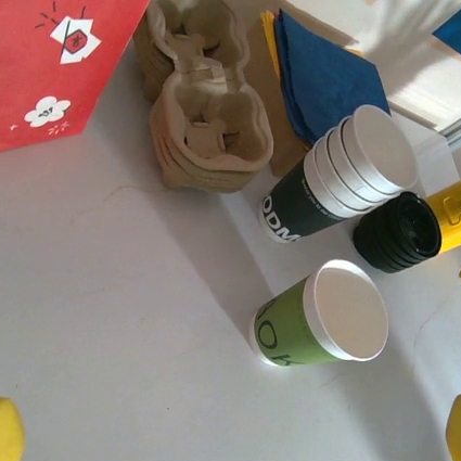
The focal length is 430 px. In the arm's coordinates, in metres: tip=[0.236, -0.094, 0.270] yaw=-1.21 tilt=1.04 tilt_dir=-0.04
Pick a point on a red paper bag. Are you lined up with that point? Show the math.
Red paper bag: at (12, 73)
Where the gripper would land if it went straight down: (22, 458)
Offset right in the image ≈ -0.068 m
Offset up in the image ≈ 0.220 m
Image right, in the arm's axes = (cos(yaw), sin(yaw)) = (cos(-1.21), sin(-1.21)) = (0.353, -0.936)
Image up, in the arm's axes = (-sin(yaw), cos(yaw)) = (0.936, 0.353)
Move = offset right × image right + offset up × image up = -0.068 × (0.353, -0.936) + 0.220 × (0.936, 0.353) = (0.182, 0.141) m
Goal = tip + move = (0.236, -0.094) + (0.182, 0.141) = (0.418, 0.047) m
Distance to move = √(0.182² + 0.141²) = 0.230 m
Lined up (within 0.02 m)? 0.230 ≥ 0.02, so no
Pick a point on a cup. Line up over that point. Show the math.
Cup: at (328, 319)
Where the gripper would land if it went straight down: (22, 458)
Offset right in the image ≈ 0.188 m
Offset up in the image ≈ 0.099 m
Image right, in the arm's axes = (cos(yaw), sin(yaw)) = (cos(-1.21), sin(-1.21)) = (0.353, -0.936)
Image up, in the arm's axes = (-sin(yaw), cos(yaw)) = (0.936, 0.353)
Move = offset right × image right + offset up × image up = 0.188 × (0.353, -0.936) + 0.099 × (0.936, 0.353) = (0.159, -0.141) m
Goal = tip + move = (0.236, -0.094) + (0.159, -0.141) = (0.395, -0.235) m
Distance to move = √(0.159² + (-0.141)²) = 0.213 m
Lined up before moving (within 0.02 m)? 0.213 ≥ 0.02, so no
